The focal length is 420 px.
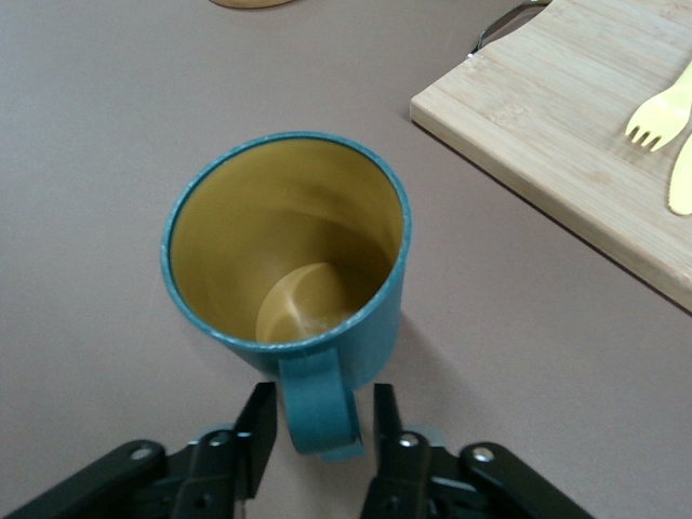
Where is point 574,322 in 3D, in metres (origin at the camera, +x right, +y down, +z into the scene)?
(0.113, 0.029, 0.209)

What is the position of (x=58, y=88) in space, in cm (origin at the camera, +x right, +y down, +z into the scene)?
(-23.9, -14.5, 34.2)

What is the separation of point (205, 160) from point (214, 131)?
0.027 meters

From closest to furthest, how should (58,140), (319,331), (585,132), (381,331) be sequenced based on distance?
(381,331)
(319,331)
(585,132)
(58,140)

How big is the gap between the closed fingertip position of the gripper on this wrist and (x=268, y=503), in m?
0.054

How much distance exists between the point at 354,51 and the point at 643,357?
0.284 metres

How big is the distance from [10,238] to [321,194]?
8.94 inches

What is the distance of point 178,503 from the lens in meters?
0.086

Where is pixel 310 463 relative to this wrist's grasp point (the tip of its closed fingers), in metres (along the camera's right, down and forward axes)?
(-0.007, 0.029, 0.026)

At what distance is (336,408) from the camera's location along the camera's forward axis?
0.121 metres

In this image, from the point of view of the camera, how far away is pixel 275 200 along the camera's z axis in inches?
7.08

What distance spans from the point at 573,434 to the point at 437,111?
0.642ft

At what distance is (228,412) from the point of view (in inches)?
8.05

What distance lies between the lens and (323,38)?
13.39 inches

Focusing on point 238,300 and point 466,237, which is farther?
point 466,237

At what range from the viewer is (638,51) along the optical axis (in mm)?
276

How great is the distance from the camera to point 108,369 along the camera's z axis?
221 mm

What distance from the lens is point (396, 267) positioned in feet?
0.411

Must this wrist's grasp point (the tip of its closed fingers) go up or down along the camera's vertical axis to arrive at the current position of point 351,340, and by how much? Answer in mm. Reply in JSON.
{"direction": "up", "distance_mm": 39}

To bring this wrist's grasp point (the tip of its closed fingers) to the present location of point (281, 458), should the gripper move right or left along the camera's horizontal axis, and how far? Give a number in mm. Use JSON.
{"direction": "left", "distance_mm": 21}

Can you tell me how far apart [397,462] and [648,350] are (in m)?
0.161

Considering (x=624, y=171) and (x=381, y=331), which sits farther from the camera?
(x=624, y=171)

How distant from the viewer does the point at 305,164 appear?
16.5 centimetres

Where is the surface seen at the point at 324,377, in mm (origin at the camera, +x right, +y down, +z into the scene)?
(-7, 33, 122)

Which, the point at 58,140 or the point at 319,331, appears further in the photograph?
the point at 58,140

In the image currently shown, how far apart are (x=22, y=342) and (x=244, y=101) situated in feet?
0.695

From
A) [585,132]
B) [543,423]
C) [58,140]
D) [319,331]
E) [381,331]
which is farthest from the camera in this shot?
[58,140]
